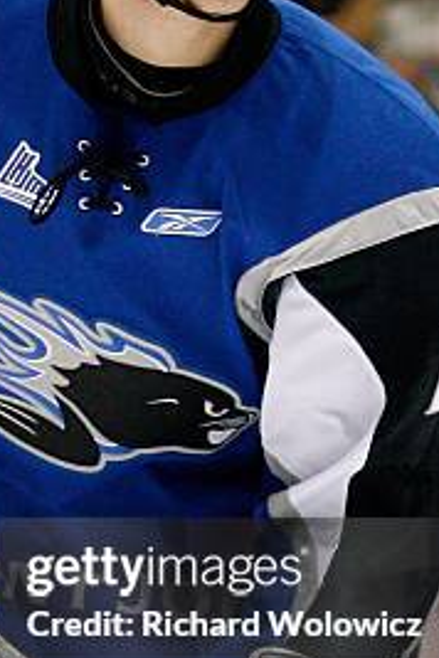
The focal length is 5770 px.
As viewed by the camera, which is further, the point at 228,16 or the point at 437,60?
the point at 437,60

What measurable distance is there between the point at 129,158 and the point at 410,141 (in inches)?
8.3

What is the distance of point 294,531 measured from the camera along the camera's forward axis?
165 inches

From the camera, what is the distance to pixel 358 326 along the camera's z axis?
4159mm

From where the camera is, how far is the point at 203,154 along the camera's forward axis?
4239mm

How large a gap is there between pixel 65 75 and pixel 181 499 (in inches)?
13.4

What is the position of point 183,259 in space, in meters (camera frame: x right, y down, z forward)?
(-0.03, -0.05, 4.22)

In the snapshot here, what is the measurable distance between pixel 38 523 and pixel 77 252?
260 millimetres

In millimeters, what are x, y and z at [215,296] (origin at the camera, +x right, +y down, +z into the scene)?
(-3, -24, 4239)

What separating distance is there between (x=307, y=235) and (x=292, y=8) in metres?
0.38

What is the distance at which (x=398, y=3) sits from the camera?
12862mm

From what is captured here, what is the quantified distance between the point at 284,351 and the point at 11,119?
30cm

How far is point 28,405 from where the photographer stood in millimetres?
4381

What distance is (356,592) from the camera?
4.22m

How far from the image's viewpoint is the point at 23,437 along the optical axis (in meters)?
4.40

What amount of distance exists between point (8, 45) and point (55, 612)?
439mm

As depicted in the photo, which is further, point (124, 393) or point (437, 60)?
point (437, 60)

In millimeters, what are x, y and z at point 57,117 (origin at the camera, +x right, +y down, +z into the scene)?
(-121, -159, 4327)

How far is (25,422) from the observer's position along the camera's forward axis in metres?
4.39

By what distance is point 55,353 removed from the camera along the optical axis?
433 cm
